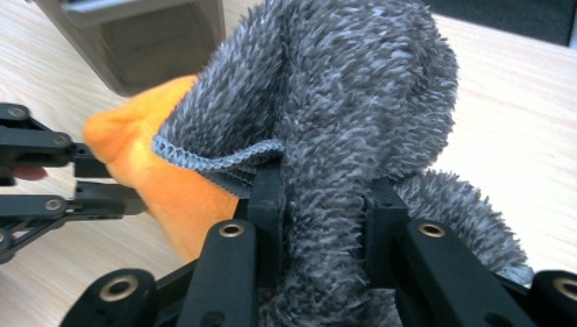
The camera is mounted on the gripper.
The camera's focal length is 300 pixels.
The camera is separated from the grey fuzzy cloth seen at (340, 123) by 3.1 in.
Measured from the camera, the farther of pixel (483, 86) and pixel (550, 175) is pixel (483, 86).
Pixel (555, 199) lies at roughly 9.2 in from the camera.
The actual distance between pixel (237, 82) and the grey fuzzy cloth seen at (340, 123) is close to 1.2 in.
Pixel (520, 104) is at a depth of 11.4 in.
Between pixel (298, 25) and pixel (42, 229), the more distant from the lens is pixel (42, 229).
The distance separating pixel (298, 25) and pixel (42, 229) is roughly 5.6 in.
